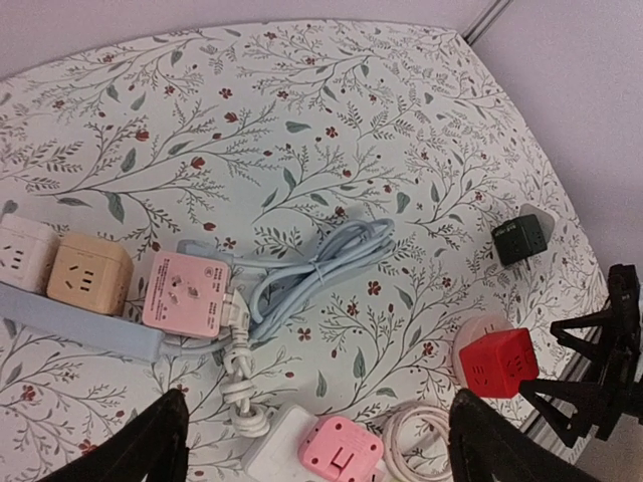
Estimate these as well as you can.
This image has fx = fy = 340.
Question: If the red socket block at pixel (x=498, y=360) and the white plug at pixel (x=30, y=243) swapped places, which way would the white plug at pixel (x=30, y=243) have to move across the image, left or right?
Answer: Right.

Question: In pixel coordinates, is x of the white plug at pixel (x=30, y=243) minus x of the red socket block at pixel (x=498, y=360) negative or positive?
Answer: Negative.

